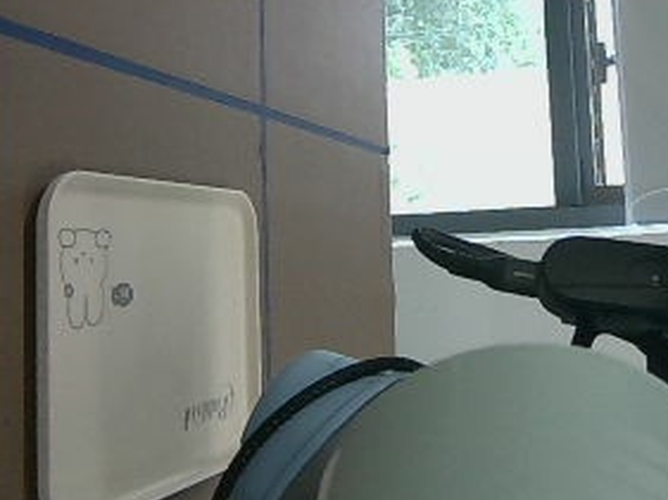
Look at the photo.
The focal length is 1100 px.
Operator: I want to know how far point (303, 203) is from the camera. Give it in inches.
Robot: 43.7
Operator: I want to know how far point (526, 439) is from the camera. Give it in inches.
Robot: 7.5
Operator: I want to know how far point (300, 277) is from the camera. Give it in inches.
Robot: 43.2
Operator: I want to know how far point (274, 217) is from the camera. Give it in inches.
Robot: 41.1
Operator: I want to know how far point (317, 282) is from the camera. Give it in inches.
Robot: 44.8
Operator: I want to know how far point (647, 34) is from the camera. Give it in inches.
Robot: 92.7
Operator: camera to point (571, 377) distance pls
Give it in inches.
Robot: 8.0
Operator: Between point (303, 203) and point (526, 439), how far is it? Give it in inches.
Robot: 36.4
